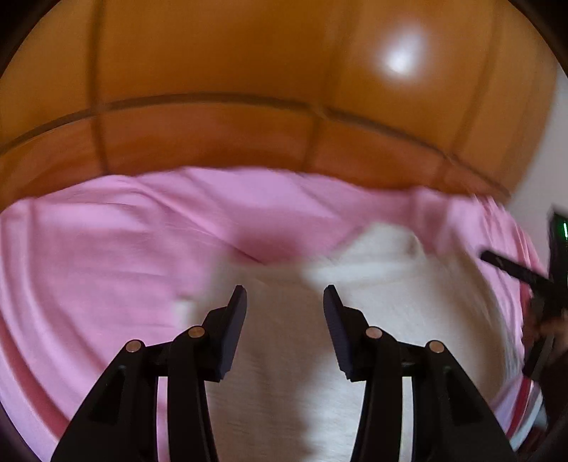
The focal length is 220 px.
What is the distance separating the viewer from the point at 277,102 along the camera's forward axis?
27.2cm

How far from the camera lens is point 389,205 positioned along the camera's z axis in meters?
0.383

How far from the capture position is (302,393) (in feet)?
0.465

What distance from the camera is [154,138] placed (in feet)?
0.888

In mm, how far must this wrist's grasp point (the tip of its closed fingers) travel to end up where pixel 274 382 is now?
82

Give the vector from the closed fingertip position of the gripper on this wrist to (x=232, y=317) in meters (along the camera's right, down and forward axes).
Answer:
(-0.022, 0.001, -0.039)

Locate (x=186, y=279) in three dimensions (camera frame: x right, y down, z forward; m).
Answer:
(-0.093, 0.042, 0.199)

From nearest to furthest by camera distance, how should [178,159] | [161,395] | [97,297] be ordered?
[161,395] → [97,297] → [178,159]

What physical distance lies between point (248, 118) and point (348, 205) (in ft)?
0.671

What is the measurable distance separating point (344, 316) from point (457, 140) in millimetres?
508

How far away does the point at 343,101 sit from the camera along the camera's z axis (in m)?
0.280

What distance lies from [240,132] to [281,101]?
0.255ft

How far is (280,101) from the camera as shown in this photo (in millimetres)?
272

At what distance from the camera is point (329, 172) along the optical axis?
383 millimetres

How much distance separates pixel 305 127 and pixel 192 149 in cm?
18.0

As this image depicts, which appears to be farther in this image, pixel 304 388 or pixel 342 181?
pixel 342 181

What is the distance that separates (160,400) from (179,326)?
7.1 centimetres

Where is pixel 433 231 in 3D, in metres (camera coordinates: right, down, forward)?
(0.297, -0.012, 0.351)

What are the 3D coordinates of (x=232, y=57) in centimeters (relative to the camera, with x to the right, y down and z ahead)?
(-6.4, -23.5, 20.8)

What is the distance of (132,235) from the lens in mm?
214

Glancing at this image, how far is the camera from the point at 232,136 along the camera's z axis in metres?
0.303

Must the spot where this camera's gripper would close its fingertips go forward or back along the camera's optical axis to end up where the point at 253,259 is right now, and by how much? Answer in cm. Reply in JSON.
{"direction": "forward", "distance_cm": 10.5}

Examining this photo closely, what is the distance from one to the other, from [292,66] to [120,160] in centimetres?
30.8

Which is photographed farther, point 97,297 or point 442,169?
point 442,169

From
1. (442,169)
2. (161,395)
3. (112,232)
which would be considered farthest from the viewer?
(442,169)

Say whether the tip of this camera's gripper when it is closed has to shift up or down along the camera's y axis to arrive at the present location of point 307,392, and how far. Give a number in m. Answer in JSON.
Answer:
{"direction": "down", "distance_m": 0.090}

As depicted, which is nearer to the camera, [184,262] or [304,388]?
[304,388]
